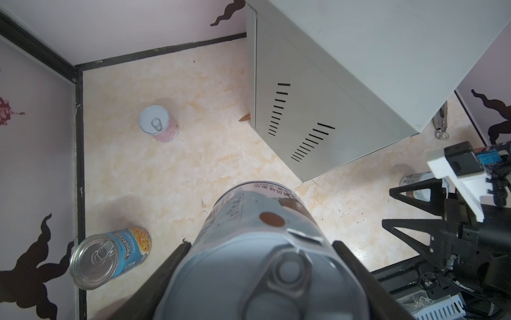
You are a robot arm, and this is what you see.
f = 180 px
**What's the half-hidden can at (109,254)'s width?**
I'd put it at 8.2cm.

